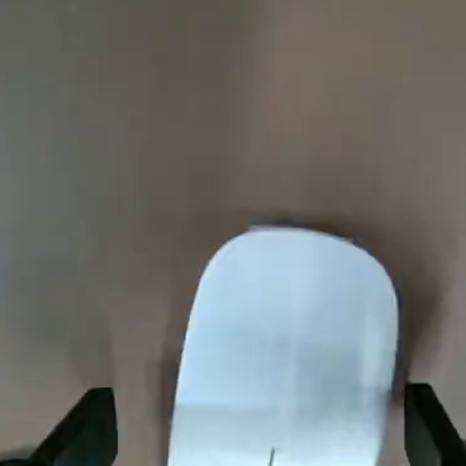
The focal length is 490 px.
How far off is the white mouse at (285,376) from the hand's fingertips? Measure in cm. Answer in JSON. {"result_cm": 2.7}
